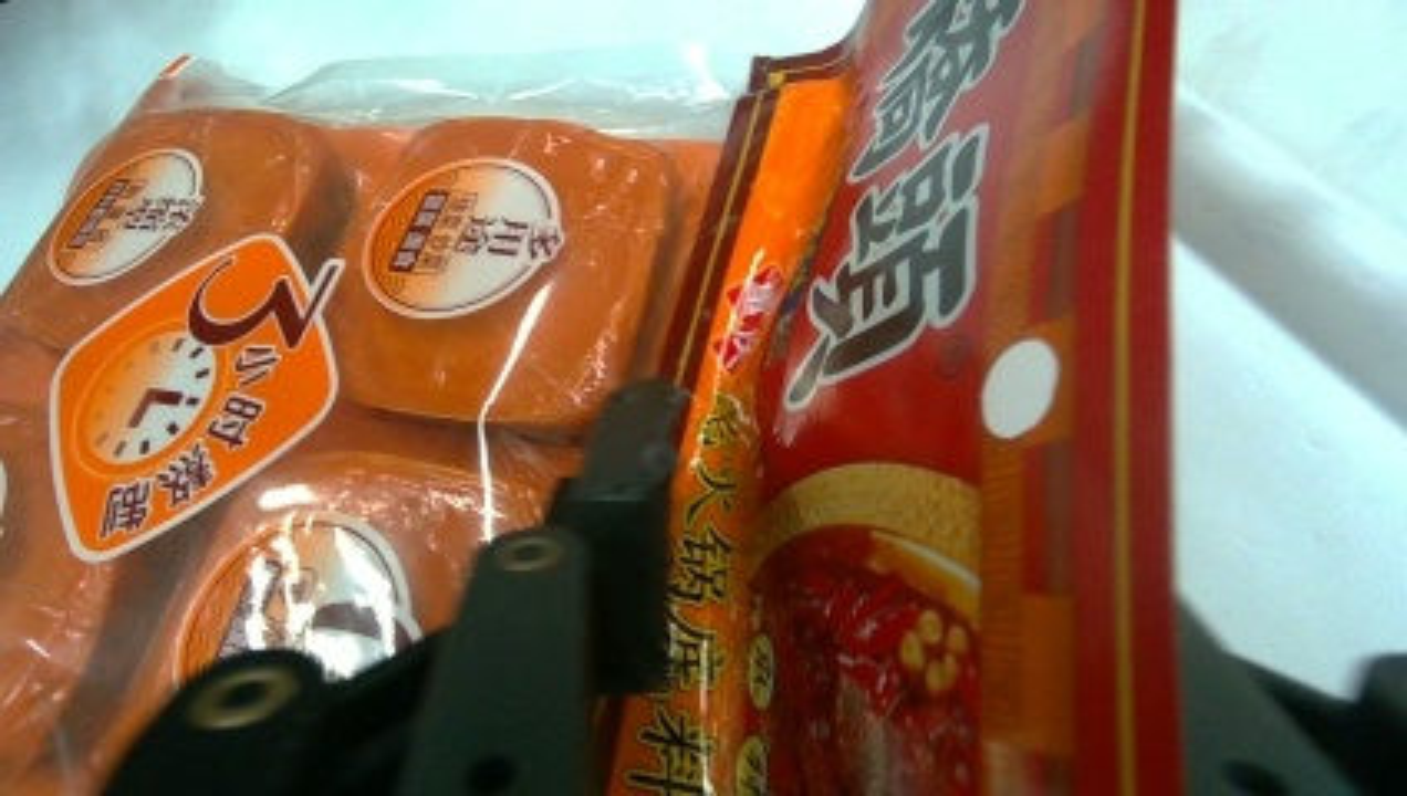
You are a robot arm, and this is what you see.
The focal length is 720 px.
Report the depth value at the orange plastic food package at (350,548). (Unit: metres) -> 0.103 metres.
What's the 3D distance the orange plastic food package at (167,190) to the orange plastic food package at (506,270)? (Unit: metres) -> 0.082 metres.
